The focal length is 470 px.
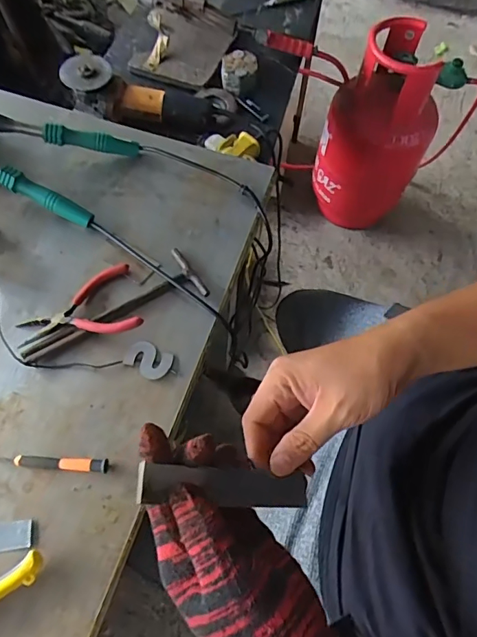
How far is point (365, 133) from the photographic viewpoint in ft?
4.031

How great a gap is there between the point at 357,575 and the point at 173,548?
211 millimetres

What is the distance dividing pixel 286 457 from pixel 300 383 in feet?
0.173

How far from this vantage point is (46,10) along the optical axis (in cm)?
170.9

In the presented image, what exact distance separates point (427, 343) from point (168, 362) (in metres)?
0.302

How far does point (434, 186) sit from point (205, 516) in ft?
5.386

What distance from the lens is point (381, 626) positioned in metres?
0.390

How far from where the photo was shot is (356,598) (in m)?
0.409

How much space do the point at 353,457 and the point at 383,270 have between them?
1160 mm

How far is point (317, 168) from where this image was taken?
1.454m

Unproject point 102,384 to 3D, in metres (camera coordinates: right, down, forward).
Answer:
(-0.155, 0.075, 0.536)

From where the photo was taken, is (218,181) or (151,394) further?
(218,181)

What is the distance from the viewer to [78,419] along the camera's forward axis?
20.37 inches

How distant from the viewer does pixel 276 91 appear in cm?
107.0

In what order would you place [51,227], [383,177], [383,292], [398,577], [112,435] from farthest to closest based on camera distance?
[383,292] → [383,177] → [51,227] → [112,435] → [398,577]

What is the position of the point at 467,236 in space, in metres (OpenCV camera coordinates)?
(0.761, -0.270, 1.566)

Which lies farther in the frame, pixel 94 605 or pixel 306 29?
pixel 306 29

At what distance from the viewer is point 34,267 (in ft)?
1.995

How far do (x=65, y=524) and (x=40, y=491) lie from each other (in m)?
0.044

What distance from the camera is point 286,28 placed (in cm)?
107.4

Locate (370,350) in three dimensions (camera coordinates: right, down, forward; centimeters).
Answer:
(9.2, 2.2, 33.0)

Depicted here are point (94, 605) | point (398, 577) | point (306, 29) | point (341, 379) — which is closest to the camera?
point (341, 379)

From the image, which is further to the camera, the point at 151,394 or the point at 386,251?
the point at 386,251
